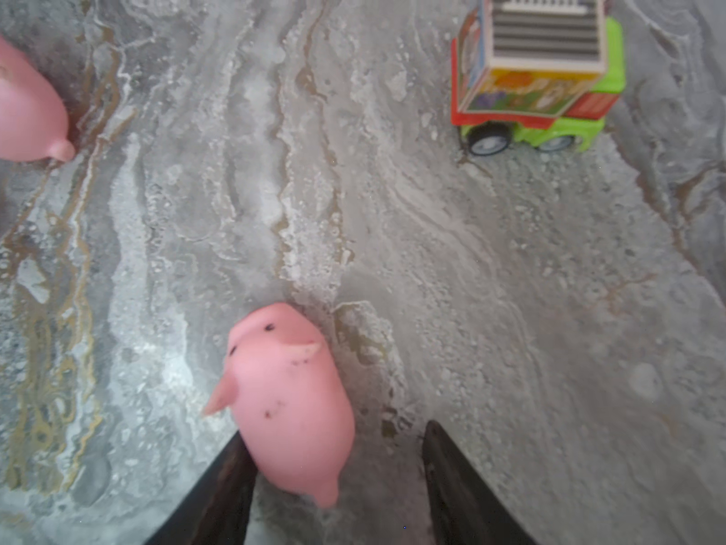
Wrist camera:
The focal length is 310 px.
what is distance of point [146, 333] to the camera
Round it.
10 centimeters
What depth does the camera see point [235, 449] at? Round it.
8 centimeters
Distance of the pink pig located at [287, 400] from camera < 18 centimeters? Reply YES or NO.
YES
depth of the tabletop located at [513, 330]
Round it.
11 centimeters
camera to point [38, 131] distance pls
Round it.
9 centimeters
What is the distance between the camera and point [534, 66]? Round it.
8 centimeters
Checking: how far is point [600, 323] from my camera right now? Round it.
11 centimeters
Find the distance between point [201, 335] and the camera. Round it.
10 centimeters
